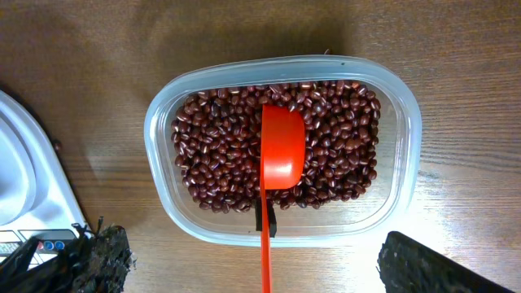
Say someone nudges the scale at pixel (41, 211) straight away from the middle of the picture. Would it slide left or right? left
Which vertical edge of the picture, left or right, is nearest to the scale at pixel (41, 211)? left
